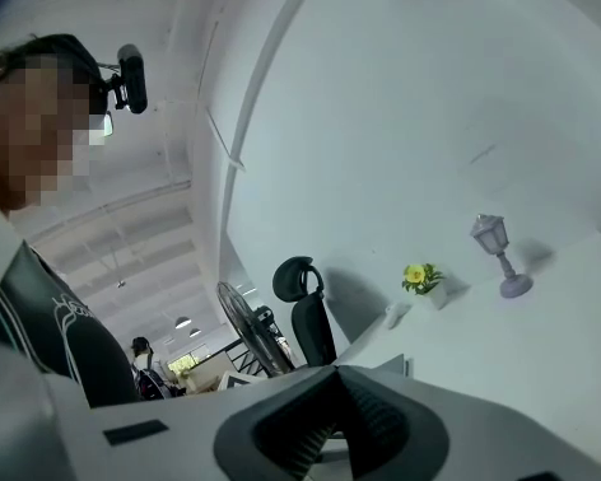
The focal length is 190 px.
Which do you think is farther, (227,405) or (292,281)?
(292,281)

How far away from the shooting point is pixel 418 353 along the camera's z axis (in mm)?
319

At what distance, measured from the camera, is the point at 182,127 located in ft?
6.960

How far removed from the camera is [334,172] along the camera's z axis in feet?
2.393

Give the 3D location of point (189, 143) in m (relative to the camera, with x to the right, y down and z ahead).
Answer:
(-1.444, -1.243, 2.292)

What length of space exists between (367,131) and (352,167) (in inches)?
5.24

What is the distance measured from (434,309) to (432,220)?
261 millimetres

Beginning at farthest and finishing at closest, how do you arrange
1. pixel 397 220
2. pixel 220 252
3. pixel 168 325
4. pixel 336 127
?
pixel 168 325 > pixel 220 252 > pixel 336 127 > pixel 397 220

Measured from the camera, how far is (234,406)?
6.4 cm

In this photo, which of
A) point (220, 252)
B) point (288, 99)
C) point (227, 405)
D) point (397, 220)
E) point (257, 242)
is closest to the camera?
point (227, 405)

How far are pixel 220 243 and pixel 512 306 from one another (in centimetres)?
256.0

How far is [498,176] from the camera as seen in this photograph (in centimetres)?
30.4

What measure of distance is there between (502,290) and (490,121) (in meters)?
0.401

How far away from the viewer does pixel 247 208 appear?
58.89 inches

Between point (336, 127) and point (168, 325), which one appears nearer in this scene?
point (336, 127)

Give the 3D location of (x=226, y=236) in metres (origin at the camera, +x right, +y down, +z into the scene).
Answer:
(-0.875, -0.061, 2.278)

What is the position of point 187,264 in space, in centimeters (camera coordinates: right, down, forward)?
(-279.7, 52.0, 459.0)

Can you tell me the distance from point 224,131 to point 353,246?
4.177 feet

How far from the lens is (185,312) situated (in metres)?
4.975

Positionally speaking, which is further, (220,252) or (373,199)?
(220,252)

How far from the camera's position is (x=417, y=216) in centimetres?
51.0

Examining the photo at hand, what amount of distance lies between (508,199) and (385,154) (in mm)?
371

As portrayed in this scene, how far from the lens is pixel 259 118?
104.8 centimetres
